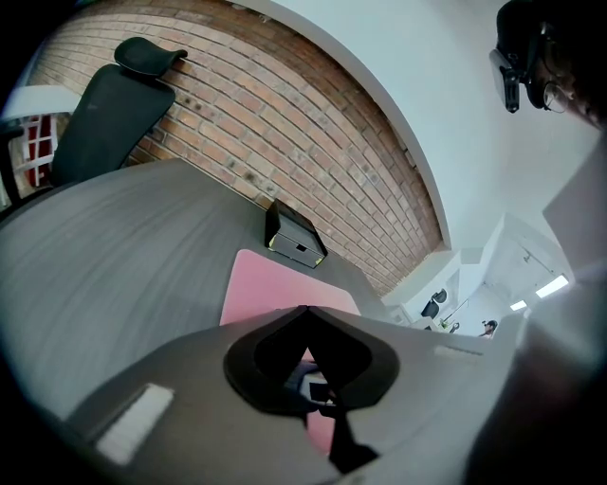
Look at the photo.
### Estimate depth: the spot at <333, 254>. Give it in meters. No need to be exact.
0.80 m

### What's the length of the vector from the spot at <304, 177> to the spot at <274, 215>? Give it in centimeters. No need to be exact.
24 cm

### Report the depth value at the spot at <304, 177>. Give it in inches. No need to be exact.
23 in

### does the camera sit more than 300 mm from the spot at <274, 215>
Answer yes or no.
yes

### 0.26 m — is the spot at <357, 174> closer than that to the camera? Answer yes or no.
no

